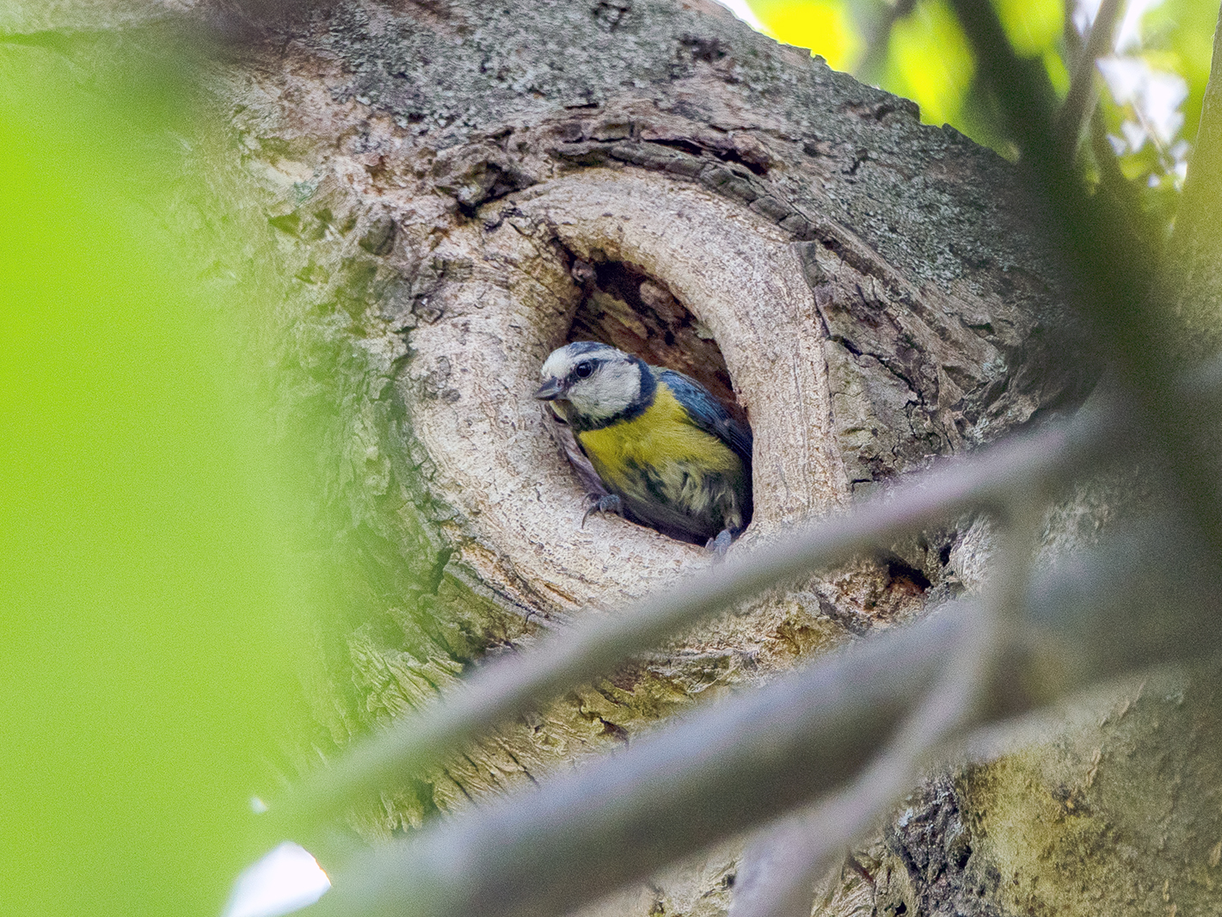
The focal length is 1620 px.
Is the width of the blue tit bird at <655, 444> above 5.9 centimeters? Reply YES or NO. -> NO
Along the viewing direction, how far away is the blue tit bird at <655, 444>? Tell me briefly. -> Depth: 45.0 centimeters.
